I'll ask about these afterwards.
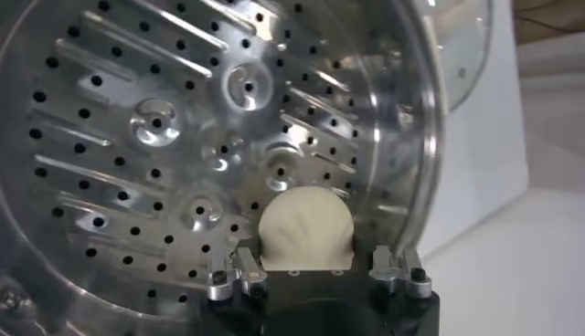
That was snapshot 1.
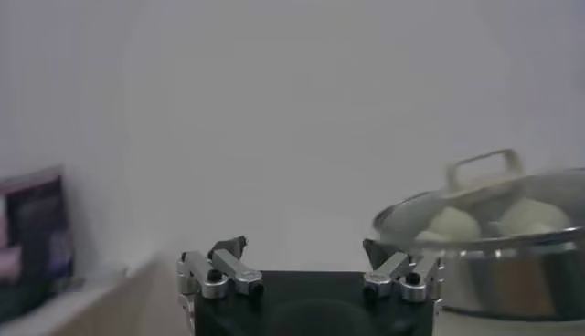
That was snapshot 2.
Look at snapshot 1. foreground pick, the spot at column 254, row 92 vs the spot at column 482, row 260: spot at column 254, row 92
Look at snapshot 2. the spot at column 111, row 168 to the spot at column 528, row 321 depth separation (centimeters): 48.5
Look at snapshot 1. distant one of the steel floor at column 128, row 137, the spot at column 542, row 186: spot at column 542, row 186
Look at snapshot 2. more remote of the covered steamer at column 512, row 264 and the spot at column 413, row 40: spot at column 413, row 40
